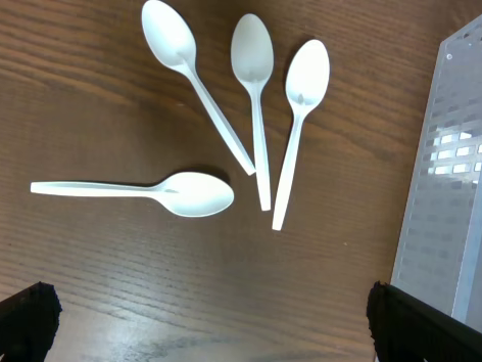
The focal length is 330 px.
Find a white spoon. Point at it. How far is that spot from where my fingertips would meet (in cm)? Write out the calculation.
Where the fingertips would meet: pixel (206, 301), depth ≈ 9.5 cm
White spoon: pixel (194, 194), depth ≈ 28.1 cm
Ahead = object depth − fingertip depth = 28.1 − 9.5 = 18.6 cm
Right of the fingertips ≈ -1.2 cm
Down from the fingertips ≈ -2.5 cm
Distance = √(ahead² + right² + down²) = √(18.6² + (-1.2)² + (-2.5)²) = 18.8 cm
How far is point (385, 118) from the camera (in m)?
0.310
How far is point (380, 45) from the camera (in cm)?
31.1
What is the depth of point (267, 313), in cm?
29.4
